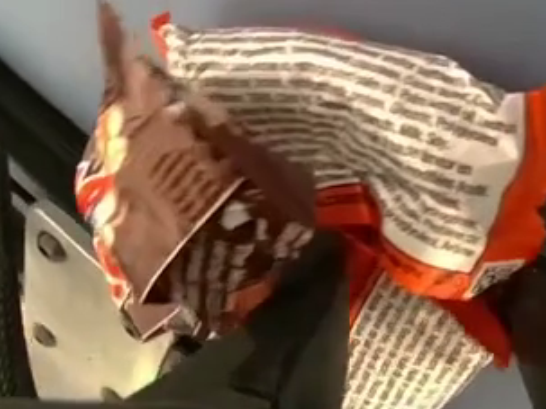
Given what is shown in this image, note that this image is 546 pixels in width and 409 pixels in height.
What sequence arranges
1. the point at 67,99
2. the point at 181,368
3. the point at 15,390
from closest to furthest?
the point at 181,368 < the point at 15,390 < the point at 67,99

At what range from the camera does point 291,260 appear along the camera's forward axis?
0.082 m

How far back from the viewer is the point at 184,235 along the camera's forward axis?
0.076m

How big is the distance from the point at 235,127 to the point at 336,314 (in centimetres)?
3.4

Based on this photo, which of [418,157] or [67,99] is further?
[67,99]

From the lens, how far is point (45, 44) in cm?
15.0

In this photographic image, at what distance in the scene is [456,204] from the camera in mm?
77

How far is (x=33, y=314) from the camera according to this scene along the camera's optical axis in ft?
0.547

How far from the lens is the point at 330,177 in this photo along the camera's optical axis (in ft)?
0.293

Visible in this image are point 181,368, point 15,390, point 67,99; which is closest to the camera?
point 181,368

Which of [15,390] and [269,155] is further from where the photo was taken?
[15,390]

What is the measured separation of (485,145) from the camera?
0.073 metres

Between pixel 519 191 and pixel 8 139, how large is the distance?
128 mm

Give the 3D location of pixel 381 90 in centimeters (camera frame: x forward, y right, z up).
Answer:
(7.8, 1.5, 1.5)

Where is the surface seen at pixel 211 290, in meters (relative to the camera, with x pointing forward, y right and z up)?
(0.082, -0.008, -0.012)

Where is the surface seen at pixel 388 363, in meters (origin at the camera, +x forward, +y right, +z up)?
(0.098, 0.020, -0.027)

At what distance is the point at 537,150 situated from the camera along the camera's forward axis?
76 millimetres

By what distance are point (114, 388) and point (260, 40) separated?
4.06 inches

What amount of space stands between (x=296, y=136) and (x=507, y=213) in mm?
33

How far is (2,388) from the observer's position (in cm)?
13.6

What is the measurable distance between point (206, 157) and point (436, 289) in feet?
0.124

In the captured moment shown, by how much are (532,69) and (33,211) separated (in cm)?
12.1
